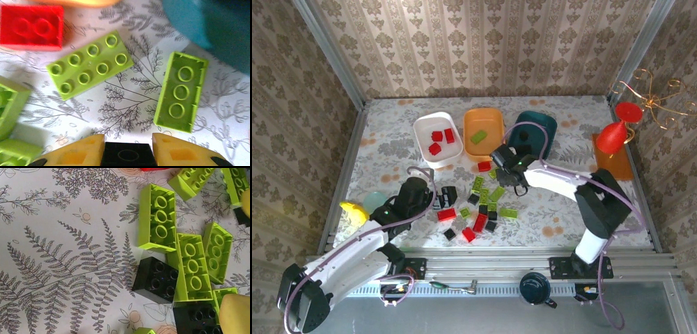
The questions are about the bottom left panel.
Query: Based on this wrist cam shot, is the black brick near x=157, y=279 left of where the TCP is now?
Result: no
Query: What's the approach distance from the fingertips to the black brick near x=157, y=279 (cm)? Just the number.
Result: 9.6
